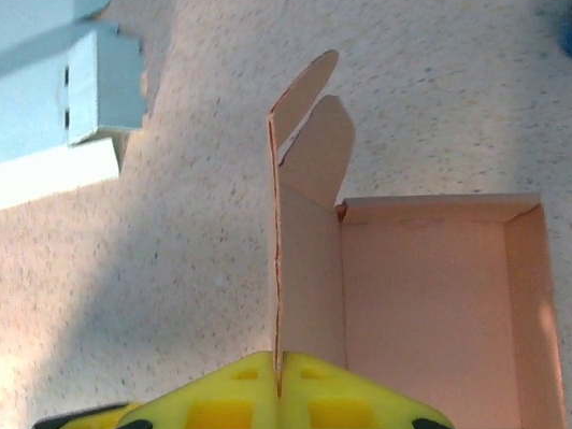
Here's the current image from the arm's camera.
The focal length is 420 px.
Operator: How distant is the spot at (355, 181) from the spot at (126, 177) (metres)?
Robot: around 0.208 m
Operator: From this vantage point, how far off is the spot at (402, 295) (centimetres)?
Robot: around 25.7 cm
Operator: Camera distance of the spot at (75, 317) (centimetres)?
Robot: around 36.4 cm
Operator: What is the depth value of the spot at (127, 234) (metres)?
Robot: around 0.364 m
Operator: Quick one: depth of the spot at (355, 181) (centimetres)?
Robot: around 30.6 cm
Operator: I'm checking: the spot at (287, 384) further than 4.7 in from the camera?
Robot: no
